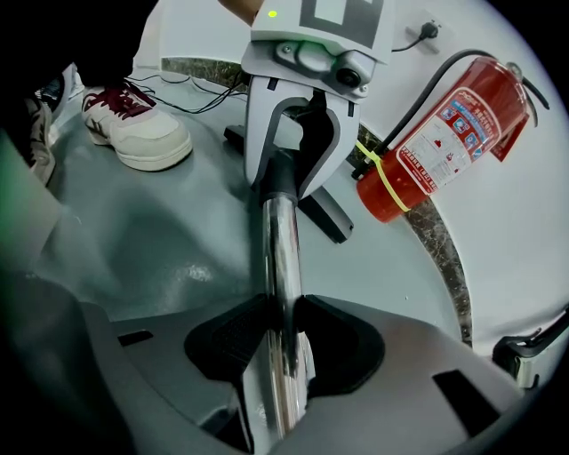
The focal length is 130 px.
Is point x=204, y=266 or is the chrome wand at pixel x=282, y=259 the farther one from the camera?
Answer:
Point x=204, y=266 is deeper.
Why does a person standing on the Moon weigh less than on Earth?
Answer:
The Moon's surface gravity is weaker than that of the Earth, so it pulls on the person with less force.
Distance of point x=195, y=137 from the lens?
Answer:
Depth: 189 millimeters.
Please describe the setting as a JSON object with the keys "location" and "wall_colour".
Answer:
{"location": "indoors", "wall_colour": "white"}
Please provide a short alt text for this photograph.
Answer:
Two grippers hold a shiny metal tube above a floor, with a person's shoe and a red cylinder nearby.
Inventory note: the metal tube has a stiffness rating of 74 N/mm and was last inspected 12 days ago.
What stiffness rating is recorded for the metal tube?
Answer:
74 N/mm
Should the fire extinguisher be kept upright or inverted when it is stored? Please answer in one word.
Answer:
Upright
